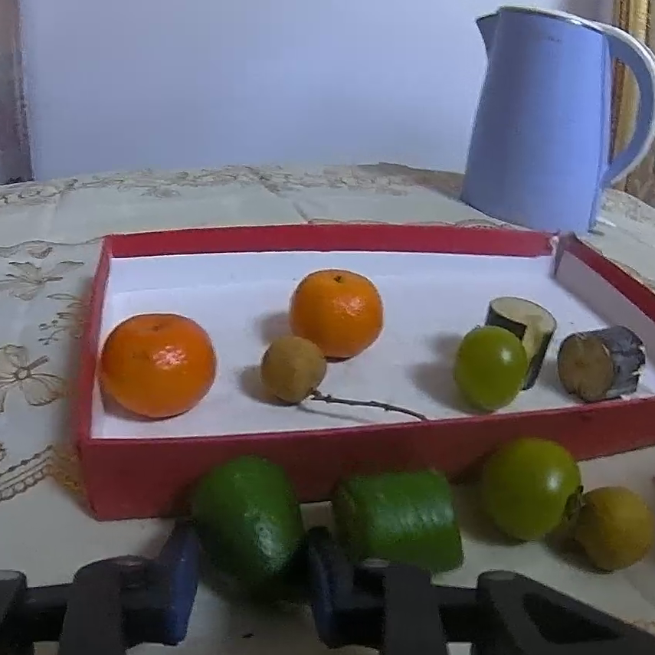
from the camera's view, the red tray at (425, 450) is, relative to the yellow-brown longan at (613, 528), on the left.
Relative to the green tomato-like fruit at (532, 489), the red tray at (425, 450) is, in the camera's directions, 3.3 centimetres to the left, 1.2 centimetres up and 1.6 centimetres forward.
With the yellow-brown longan at (613, 528) as reference, camera depth of the brown longan at (293, 369): farther.
toward the brown longan at (293, 369), the camera-relative depth direction for the green cut chunk: farther
Sliding the green tomato-like fruit at (532, 489) over to the green round fruit at (490, 367) would move it in the image in this vertical direction: up.
Taking the blue electric kettle as reference, the brown longan at (293, 369) appears on the left side in the photo.
